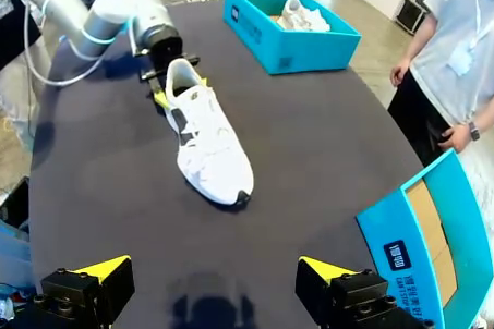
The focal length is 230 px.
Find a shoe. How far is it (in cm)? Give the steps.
Pixel: (212, 159)
Endpoints: (179, 146), (228, 122)
Size in the image = √((228 − 179)² + (146 − 122)²) = 55 px
Actual size ≈ 9.4 cm
Depth = focal length × actual size ÷ size in the image = 230 × 9.4 ÷ 55 = 39.3 cm
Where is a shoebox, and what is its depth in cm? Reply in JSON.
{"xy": [284, 51], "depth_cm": 49.0}
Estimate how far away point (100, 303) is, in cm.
6.9
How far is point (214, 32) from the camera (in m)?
0.651
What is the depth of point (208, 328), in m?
0.307
